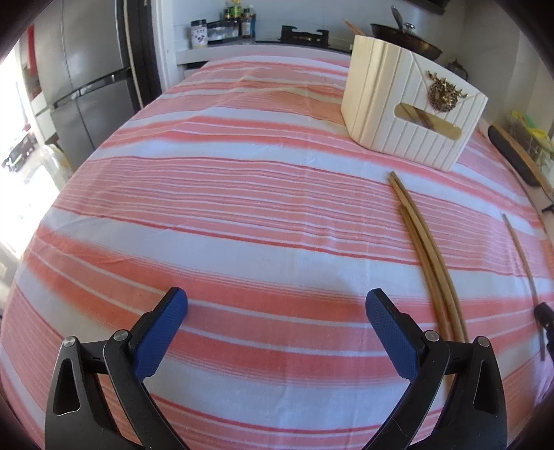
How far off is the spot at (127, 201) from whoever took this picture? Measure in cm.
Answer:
Roughly 15 cm.
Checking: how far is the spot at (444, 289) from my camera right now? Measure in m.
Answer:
Roughly 0.12 m.
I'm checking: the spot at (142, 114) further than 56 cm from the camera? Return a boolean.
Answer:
False
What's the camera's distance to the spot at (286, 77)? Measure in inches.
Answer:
Roughly 14 in.
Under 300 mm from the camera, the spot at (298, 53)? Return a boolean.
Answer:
False
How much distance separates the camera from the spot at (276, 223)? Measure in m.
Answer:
Roughly 0.15 m.
